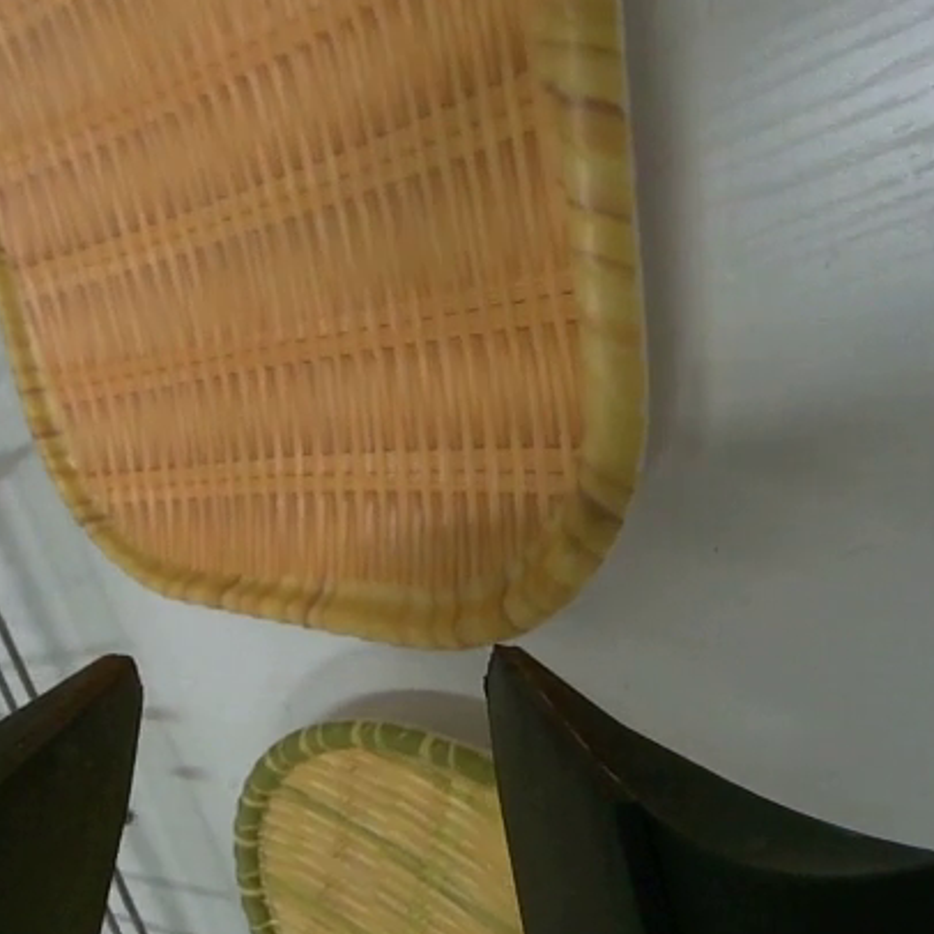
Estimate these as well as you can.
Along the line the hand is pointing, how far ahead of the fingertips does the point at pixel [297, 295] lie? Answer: about 9.5 centimetres
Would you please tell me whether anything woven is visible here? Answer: Yes, there is.
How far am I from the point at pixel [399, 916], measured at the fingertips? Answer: about 15.0 centimetres
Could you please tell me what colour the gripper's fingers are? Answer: The gripper's fingers are a very dark, almost black colour.
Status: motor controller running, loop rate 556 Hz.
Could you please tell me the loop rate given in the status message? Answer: 556 Hz
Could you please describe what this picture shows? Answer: Two woven trays or baskets lie on a pale surface, with the dark fingers of a gripper reaching in from the bottom of the view.
